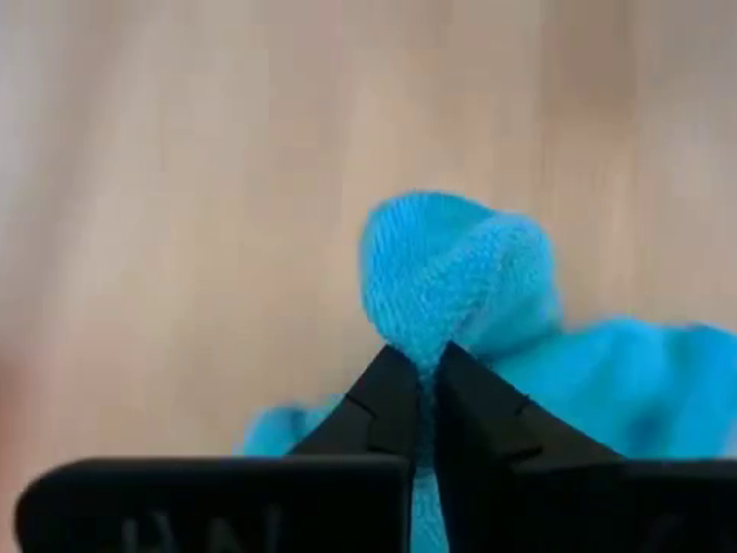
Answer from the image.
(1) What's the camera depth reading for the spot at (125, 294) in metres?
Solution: It's about 0.242 metres away.
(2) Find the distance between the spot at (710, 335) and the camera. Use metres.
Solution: Estimated at 0.204 metres.
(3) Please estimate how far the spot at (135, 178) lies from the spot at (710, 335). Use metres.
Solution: About 0.279 metres.
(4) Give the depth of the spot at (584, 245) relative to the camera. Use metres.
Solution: Depth: 0.224 metres.
